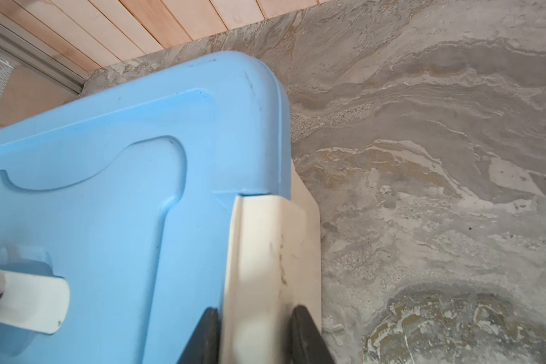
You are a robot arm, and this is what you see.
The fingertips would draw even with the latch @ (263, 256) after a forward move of 0.5 cm.
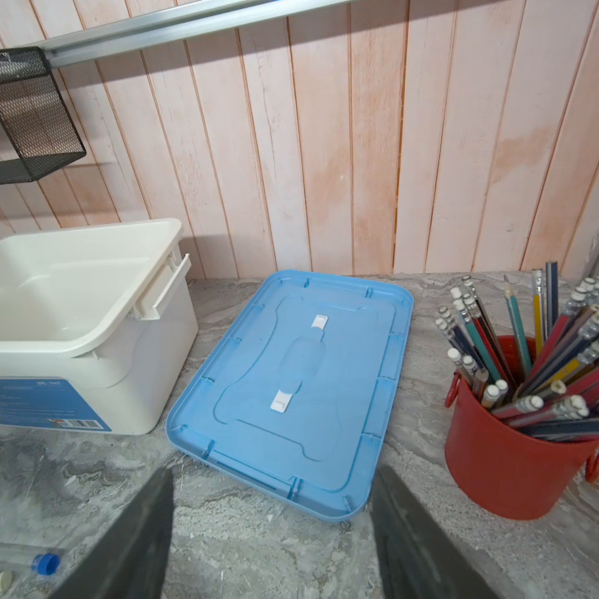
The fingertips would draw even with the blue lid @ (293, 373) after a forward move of 28.4 cm.
